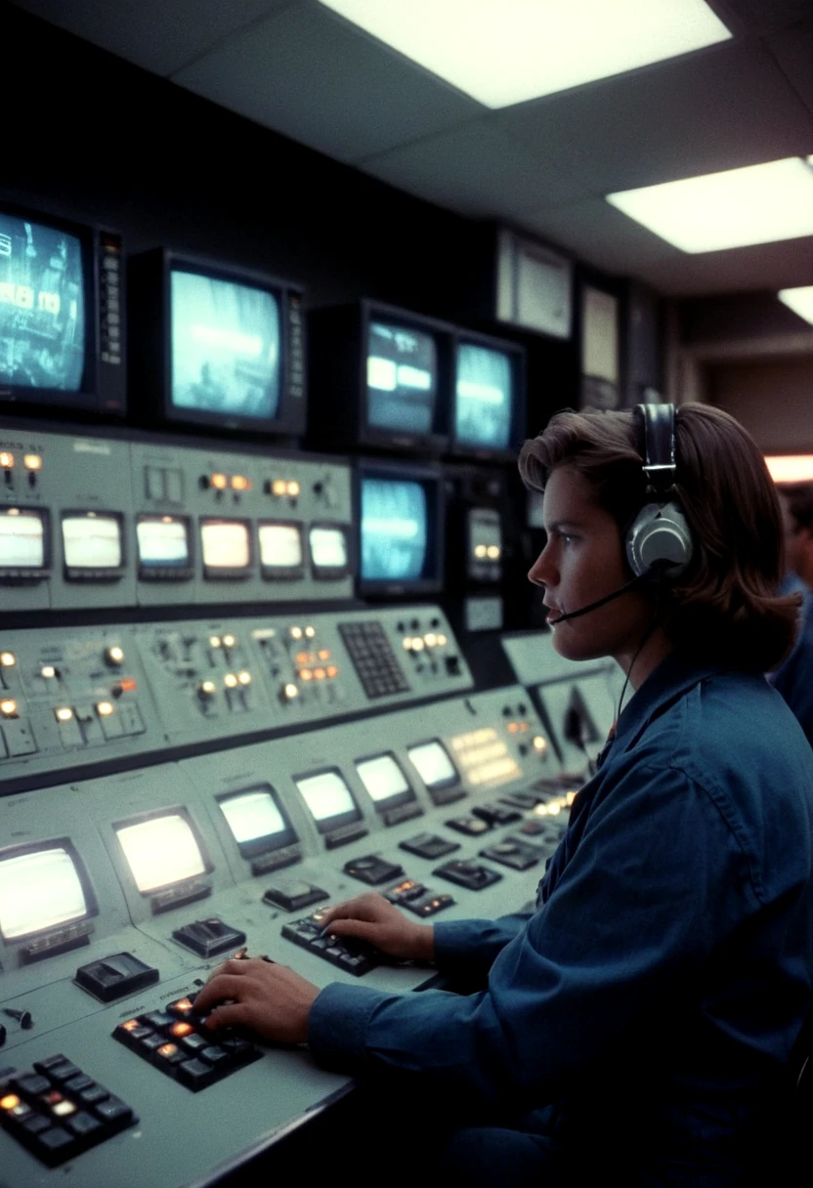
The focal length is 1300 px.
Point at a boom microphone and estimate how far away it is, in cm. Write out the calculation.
Pixel: (602, 599)
Endpoints: (550, 626), (655, 567)
Size in pixels = √((655 − 550)² + (626 − 567)²) = 120 px
True size ≈ 12.3 cm
Depth = focal length × true size ÷ size in pixels = 1300 × 12.3 ÷ 120 = 133.3 cm
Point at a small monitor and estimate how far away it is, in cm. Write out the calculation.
Pixel: (219, 342)
Endpoints: (133, 262), (302, 425)
Size in pixels = √((302 − 133)² + (425 − 262)²) = 235 px
True size ≈ 35.2 cm
Depth = focal length × true size ÷ size in pixels = 1300 × 35.2 ÷ 235 = 194.7 cm
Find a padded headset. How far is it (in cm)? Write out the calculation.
Pixel: (663, 505)
Endpoints: (659, 404), (661, 572)
Size in pixels = √((661 − 659)² + (572 − 404)²) = 168 px
True size ≈ 16.3 cm
Depth = focal length × true size ÷ size in pixels = 1300 × 16.3 ÷ 168 = 126.1 cm
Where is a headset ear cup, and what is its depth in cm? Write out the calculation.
Pixel: (659, 540)
Endpoints: (655, 568), (664, 504)
Size in pixels = √((664 − 655)² + (568 − 504)²) = 65 px
True size ≈ 6.2 cm
Depth = focal length × true size ÷ size in pixels = 1300 × 6.2 ÷ 65 = 124.0 cm
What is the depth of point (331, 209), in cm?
252.2
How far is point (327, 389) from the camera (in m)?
2.27
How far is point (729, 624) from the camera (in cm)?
124.6
